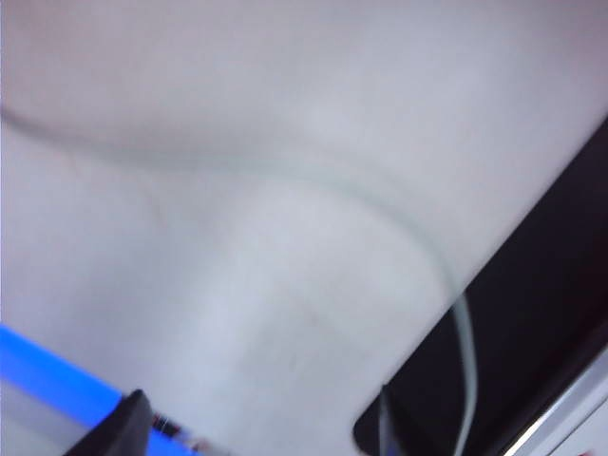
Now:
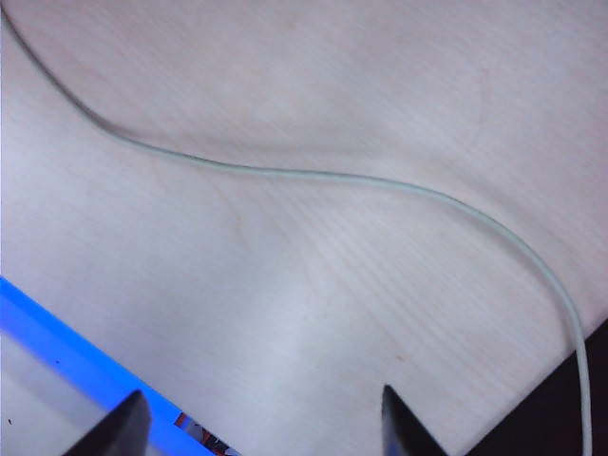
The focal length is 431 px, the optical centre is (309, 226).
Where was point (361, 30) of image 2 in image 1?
[258, 42]
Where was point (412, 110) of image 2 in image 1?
[307, 111]
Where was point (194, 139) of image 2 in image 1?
[110, 140]
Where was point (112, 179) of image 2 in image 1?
[31, 181]
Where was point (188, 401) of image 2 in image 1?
[122, 386]
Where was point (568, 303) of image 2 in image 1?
[442, 267]
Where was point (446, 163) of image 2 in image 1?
[338, 156]
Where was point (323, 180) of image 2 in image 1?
[235, 175]
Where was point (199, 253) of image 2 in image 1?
[123, 247]
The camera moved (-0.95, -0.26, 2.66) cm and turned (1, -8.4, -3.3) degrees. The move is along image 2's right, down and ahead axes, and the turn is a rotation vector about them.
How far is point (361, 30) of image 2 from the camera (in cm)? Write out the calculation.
In image 1: (258, 42)
Lens distortion: small
Corrected for the turn = (258, 42) rotated by (-1, 8.4, 3.3) degrees = (332, 51)
Disparity in x = 332 - 361 = -29 px
Pixels from centre = 332 - 309 = 23 px
Depth = (focal length * move right - pixels from centre * move ahead) / disparity = (431 * (-0.95) - 23 * 2.66) / (-29) = (-409.45 - 61.18) / (-29) = -470.63 / (-29) = 16.2 cm
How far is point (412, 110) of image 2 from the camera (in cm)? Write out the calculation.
In image 1: (307, 111)
Lens distortion: small
Corrected for the turn = (307, 111) rotated by (-1, 8.4, 3.3) degrees = (377, 120)
Disparity in x = 377 - 412 = -35 px
Pixels from centre = 377 - 309 = 68 px
Depth = (focal length * move right - pixels from centre * move ahead) / disparity = (431 * (-0.95) - 68 * 2.66) / (-35) = (-409.45 - 180.88) / (-35) = -590.33 / (-35) = 16.9 cm
